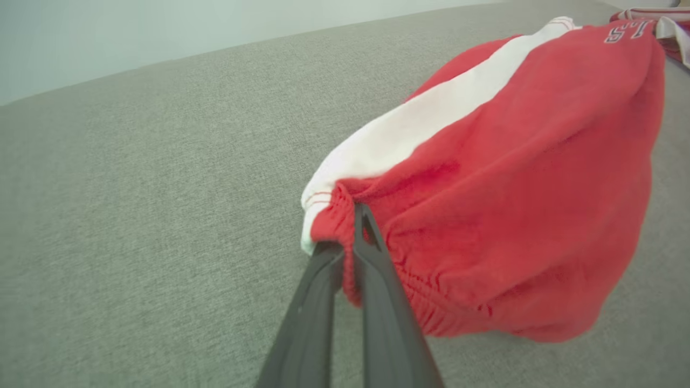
1. Estimate the real-world distance between the spot at (351,111) and the spot at (323,150).
about 5.0 cm
2. What is the true 3D distance from the spot at (361,78) to the spot at (455,160)?
about 14.9 cm
3. depth of the spot at (455,160)
about 13.9 cm
4. In terms of distance to the camera, which is greater: the spot at (539,169) or the spot at (80,141)?
the spot at (80,141)
5. Depth to the spot at (351,111), please.
about 21.6 cm
6. Need depth of the spot at (323,150) from the camera.
about 19.0 cm
7. Can you tell how far the spot at (73,129) is from the camera?
about 21.4 cm
8. camera to the spot at (361,78) distance pls
about 24.4 cm
